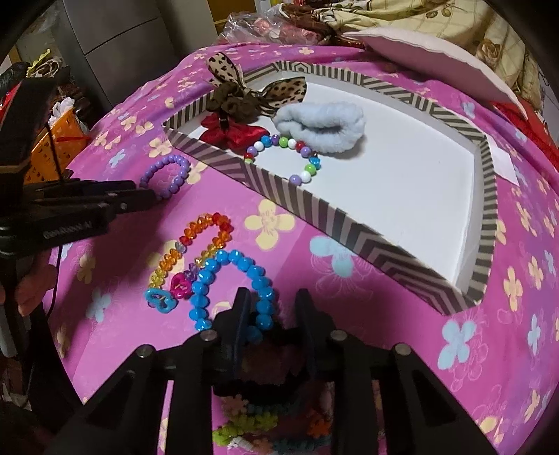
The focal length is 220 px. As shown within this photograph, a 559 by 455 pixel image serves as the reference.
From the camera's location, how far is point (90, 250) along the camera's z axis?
0.593 feet

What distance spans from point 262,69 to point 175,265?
0.305 meters

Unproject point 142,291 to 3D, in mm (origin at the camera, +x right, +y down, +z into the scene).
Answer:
(-103, 42, 147)

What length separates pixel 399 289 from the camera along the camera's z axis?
11.9 cm

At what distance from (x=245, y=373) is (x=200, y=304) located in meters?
0.054

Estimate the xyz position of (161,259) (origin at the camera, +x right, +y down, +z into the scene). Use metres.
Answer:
(-0.089, 0.016, 0.159)

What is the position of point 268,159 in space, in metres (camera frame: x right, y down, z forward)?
(-0.001, -0.075, 0.189)

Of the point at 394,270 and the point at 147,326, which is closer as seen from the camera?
the point at 394,270

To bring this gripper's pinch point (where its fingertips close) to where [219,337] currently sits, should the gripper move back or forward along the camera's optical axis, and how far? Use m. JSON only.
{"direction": "back", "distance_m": 0.052}

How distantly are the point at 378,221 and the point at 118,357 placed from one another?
0.760 feet

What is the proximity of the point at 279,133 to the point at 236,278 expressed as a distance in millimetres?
155

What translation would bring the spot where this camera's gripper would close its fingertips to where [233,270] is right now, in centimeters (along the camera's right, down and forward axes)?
(-2.6, -1.5, 1.6)

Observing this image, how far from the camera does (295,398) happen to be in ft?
0.301

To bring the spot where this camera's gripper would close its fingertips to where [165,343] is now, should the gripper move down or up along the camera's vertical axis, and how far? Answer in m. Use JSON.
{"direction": "down", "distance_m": 0.037}

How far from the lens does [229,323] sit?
0.089 meters

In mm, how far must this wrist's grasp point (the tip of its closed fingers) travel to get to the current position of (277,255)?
30

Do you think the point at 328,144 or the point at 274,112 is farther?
the point at 274,112

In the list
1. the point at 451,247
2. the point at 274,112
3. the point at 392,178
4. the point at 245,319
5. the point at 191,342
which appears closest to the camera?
the point at 191,342

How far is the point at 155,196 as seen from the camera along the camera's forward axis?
6.70 inches

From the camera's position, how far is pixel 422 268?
90mm

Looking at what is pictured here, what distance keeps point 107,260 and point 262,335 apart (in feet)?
0.560

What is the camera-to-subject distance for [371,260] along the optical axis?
4.91 inches

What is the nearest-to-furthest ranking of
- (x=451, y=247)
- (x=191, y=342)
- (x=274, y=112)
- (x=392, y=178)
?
(x=191, y=342) < (x=451, y=247) < (x=392, y=178) < (x=274, y=112)

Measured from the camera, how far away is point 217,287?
5.53 inches

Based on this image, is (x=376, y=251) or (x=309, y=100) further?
(x=309, y=100)

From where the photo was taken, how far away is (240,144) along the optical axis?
186 mm

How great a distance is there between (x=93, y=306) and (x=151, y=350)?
0.491ft
